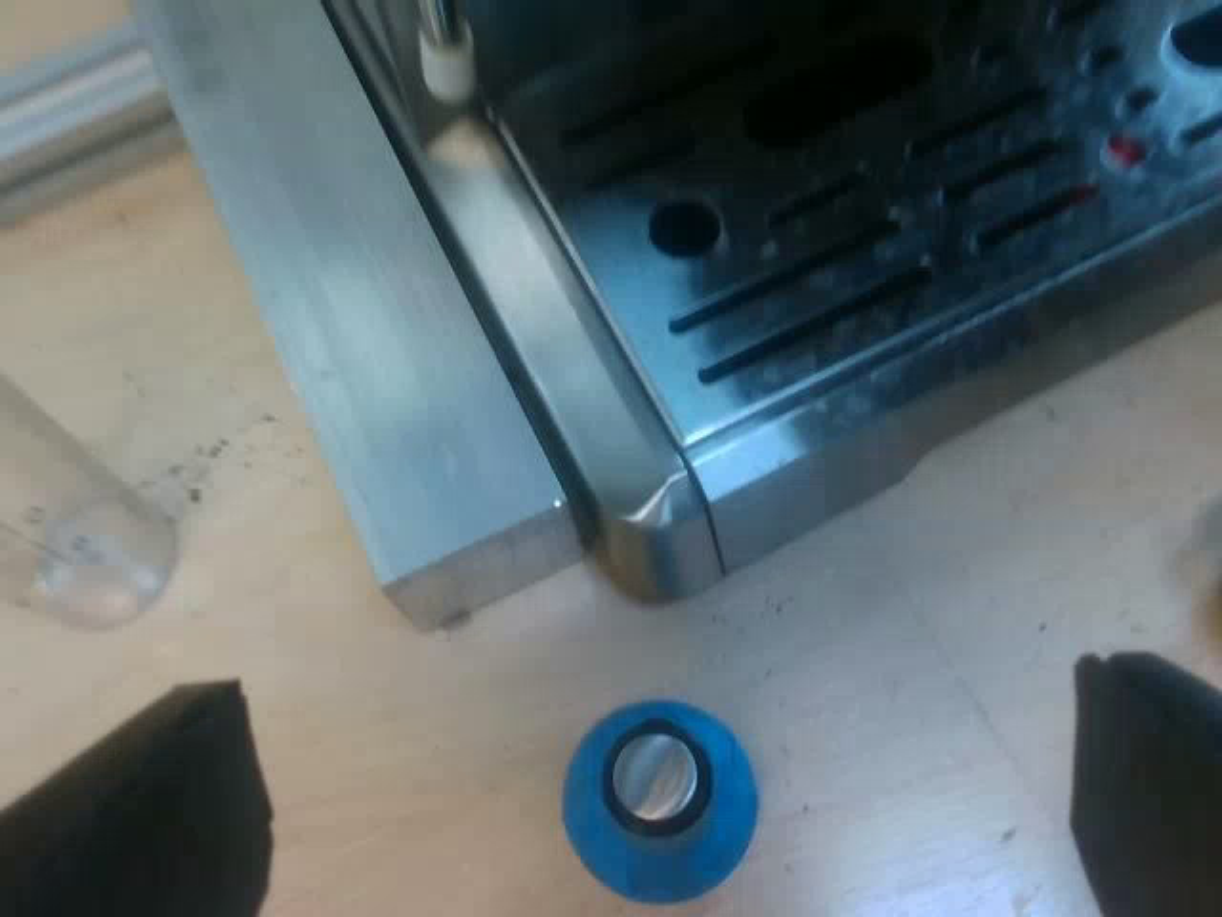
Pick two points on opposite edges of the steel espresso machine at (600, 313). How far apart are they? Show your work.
Actual span ≈ 25.0 cm
Edges: (264, 313), (1184, 313)
Apparent span = 1184 - 264 = 920 px
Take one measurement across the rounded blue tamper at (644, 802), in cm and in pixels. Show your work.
Actual span ≈ 4.9 cm
Edges: (564, 802), (757, 802)
Apparent span = 757 - 564 = 193 px
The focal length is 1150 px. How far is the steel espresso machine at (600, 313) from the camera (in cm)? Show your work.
Distance from the camera = focal length × actual span / apparent span = 1150 × 25.0 / 920 = 31.2 cm
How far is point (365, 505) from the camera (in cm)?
28.6
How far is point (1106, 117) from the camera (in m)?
0.305
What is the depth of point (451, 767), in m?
0.312
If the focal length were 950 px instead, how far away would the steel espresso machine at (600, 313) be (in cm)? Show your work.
Distance from the camera = focal length × actual span / apparent span = 950 × 25.0 / 920 = 25.8 cm
